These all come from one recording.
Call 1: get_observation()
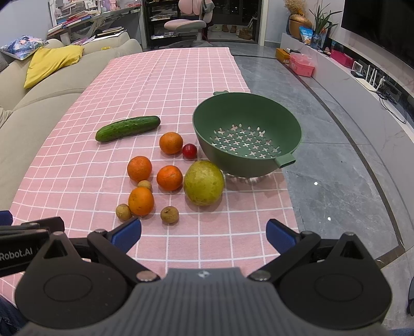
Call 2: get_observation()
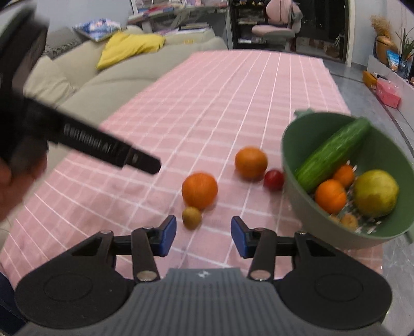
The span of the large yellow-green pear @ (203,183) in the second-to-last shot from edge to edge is six centimetres.
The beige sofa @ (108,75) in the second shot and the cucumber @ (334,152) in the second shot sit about one hundred seven centimetres from each other.
